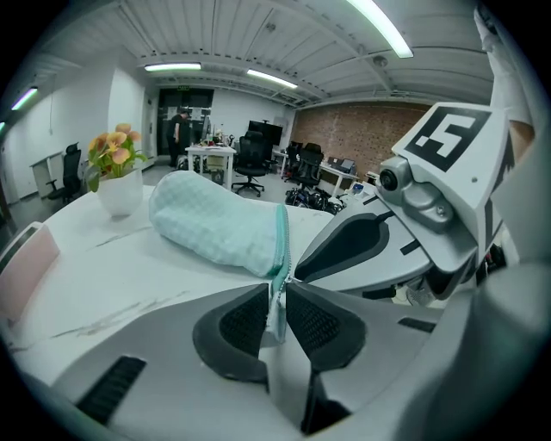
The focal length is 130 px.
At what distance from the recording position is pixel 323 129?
120.38 inches

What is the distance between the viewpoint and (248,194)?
93.15 inches

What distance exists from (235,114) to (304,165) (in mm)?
3109

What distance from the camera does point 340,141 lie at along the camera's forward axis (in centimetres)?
264.4

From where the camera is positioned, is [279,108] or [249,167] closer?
[249,167]

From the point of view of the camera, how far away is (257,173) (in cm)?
215.0

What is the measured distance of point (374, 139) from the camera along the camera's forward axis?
75.65 inches

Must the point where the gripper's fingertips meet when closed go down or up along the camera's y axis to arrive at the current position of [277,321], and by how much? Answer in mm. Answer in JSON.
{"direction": "down", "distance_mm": 30}

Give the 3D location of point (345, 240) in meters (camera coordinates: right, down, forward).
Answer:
(0.069, 0.020, 0.119)

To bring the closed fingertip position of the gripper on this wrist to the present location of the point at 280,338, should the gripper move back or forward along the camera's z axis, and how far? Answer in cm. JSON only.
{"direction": "back", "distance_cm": 3.1}

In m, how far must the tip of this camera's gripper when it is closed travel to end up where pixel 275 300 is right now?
0.024

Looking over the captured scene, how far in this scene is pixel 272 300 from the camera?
10.4 centimetres

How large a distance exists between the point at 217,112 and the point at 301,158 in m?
3.248

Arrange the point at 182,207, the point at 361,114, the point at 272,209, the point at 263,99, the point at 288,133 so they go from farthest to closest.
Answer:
the point at 288,133 > the point at 263,99 > the point at 361,114 > the point at 272,209 > the point at 182,207

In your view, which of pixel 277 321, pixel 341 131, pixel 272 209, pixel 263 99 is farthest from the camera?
pixel 263 99

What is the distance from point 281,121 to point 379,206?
5266 mm

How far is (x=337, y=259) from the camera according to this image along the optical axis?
0.120m

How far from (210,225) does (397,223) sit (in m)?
0.173

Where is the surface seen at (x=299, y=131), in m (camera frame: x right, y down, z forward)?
(0.803, -3.094, 3.972)

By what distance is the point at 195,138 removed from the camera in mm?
1478

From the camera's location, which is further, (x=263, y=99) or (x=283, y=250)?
(x=263, y=99)

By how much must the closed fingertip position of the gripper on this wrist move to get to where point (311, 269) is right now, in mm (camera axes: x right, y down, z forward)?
(26, -6, 9)

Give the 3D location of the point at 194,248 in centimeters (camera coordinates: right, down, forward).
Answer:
(-8.1, 2.8, 11.5)

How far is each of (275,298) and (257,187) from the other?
2.742 m

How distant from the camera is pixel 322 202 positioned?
1649 millimetres

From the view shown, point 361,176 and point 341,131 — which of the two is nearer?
point 361,176

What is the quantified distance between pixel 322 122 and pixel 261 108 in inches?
84.27
